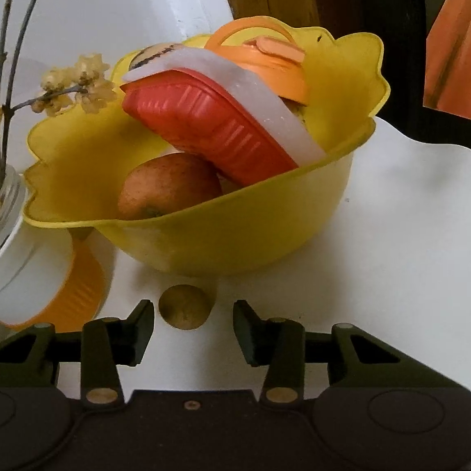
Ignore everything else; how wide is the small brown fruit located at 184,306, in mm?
It measures about 30mm.
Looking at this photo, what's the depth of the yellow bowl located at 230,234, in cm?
Maybe 12.1cm.
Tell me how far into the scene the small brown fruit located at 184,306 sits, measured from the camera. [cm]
The depth is 16.2cm.
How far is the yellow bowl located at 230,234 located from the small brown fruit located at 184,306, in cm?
Around 6.0cm, point to point.
